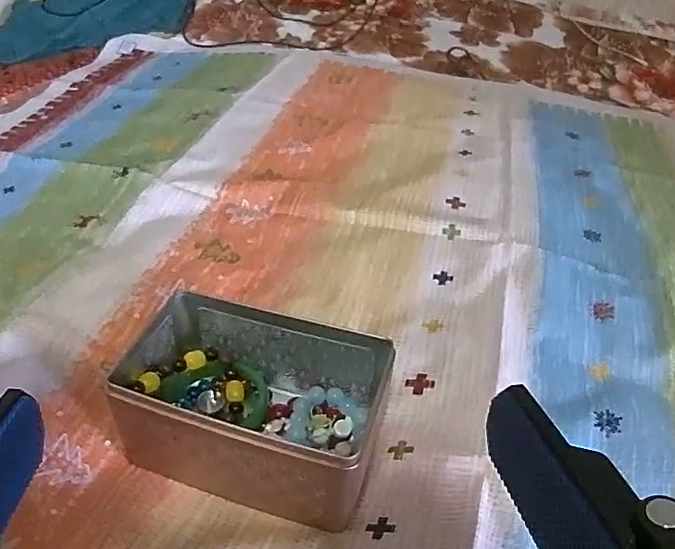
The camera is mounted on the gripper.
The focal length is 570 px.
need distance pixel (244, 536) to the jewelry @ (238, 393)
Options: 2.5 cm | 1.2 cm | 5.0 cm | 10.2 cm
10.2 cm
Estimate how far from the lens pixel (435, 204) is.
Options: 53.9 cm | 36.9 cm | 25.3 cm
53.9 cm
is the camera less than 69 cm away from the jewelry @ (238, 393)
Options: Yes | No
Yes
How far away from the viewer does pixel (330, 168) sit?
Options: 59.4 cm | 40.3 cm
59.4 cm
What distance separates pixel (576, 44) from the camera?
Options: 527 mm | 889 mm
889 mm
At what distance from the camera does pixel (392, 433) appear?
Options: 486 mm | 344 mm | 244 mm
344 mm
